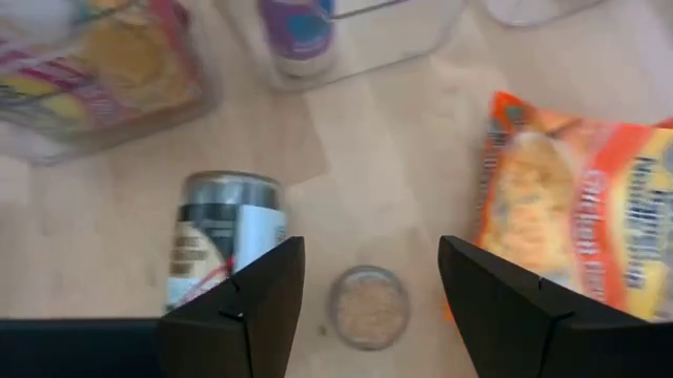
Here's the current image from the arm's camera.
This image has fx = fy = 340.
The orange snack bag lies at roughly 0.17 m from the camera.
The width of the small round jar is 0.05 m.
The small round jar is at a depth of 0.20 m.
